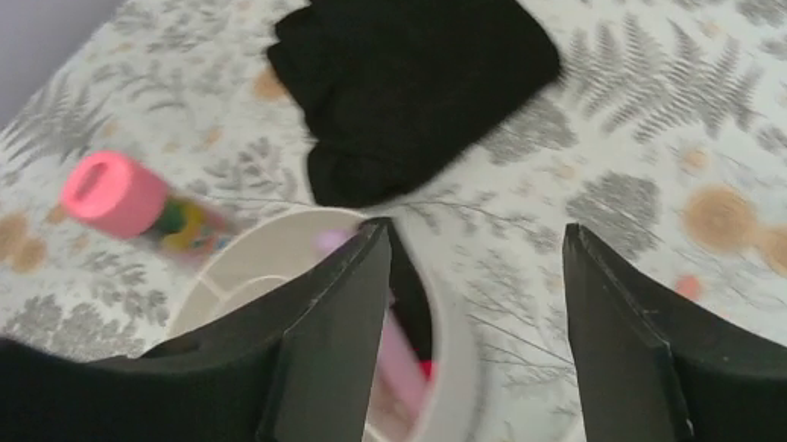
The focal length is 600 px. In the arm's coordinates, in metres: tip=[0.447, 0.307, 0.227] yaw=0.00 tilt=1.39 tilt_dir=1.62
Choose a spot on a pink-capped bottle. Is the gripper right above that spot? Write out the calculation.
Pink-capped bottle: pixel (110, 193)
Where the gripper would land: (585, 377)
Gap right in the image: about -0.228 m
Gap up in the image: about 0.082 m
Image right, in the arm's axes = (cos(yaw), sin(yaw)) = (cos(0.00), sin(0.00)) = (1.000, 0.000)
Image up, in the arm's axes = (-sin(yaw), cos(yaw)) = (0.000, 1.000)
Move = gap right * image right + gap up * image up = -0.228 * (1.000, 0.000) + 0.082 * (0.000, 1.000) = (-0.228, 0.082) m
Goal = tip + move = (0.447, 0.307) + (-0.228, 0.082) = (0.219, 0.389) m
Length of the move = sqrt((-0.228)^2 + 0.082^2) = 0.242 m
Lined up (within 0.02 m)? 0.242 >= 0.02, so no
